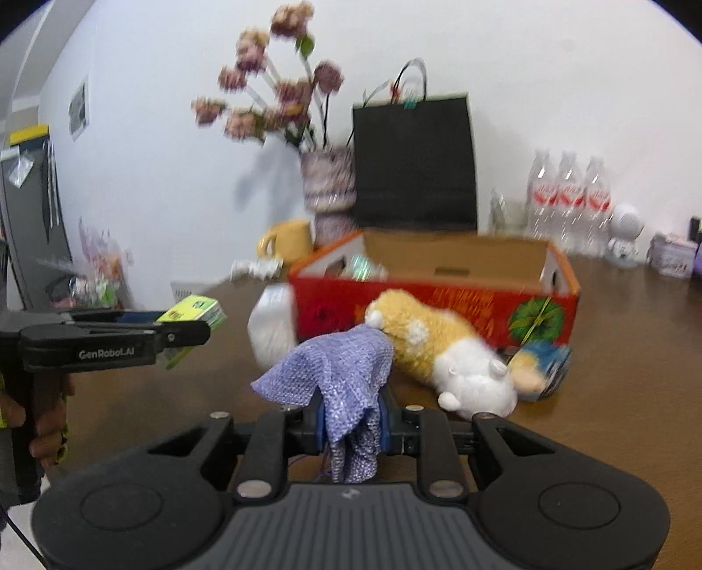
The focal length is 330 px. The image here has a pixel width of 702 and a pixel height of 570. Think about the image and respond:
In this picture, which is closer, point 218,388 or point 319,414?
point 319,414

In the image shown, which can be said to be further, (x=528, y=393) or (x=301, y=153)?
(x=301, y=153)

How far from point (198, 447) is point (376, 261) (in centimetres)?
53.9

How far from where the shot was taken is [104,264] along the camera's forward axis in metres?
1.454

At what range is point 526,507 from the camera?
46 millimetres

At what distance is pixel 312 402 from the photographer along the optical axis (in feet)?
0.351

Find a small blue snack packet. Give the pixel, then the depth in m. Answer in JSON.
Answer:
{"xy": [542, 364], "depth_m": 0.253}

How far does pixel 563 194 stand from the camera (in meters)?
0.539

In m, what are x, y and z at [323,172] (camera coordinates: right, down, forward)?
(-0.070, -0.315, 0.673)

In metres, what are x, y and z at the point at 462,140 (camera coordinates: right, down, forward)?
(0.203, -0.332, 0.533)

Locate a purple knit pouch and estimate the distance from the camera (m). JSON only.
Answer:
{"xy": [338, 382], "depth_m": 0.118}

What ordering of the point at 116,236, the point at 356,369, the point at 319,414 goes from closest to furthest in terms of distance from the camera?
1. the point at 319,414
2. the point at 356,369
3. the point at 116,236

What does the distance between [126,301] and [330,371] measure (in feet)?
6.461

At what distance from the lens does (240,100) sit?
788 millimetres

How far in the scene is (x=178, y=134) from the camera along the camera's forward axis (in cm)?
93.1

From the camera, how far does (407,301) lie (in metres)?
0.273

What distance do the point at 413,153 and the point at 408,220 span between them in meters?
0.142

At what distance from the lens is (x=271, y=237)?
0.669 meters

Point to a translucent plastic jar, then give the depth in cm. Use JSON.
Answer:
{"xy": [272, 329], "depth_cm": 32.0}

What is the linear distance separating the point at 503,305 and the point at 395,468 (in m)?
0.188

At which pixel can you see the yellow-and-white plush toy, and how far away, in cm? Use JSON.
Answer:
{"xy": [443, 351], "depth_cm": 25.2}
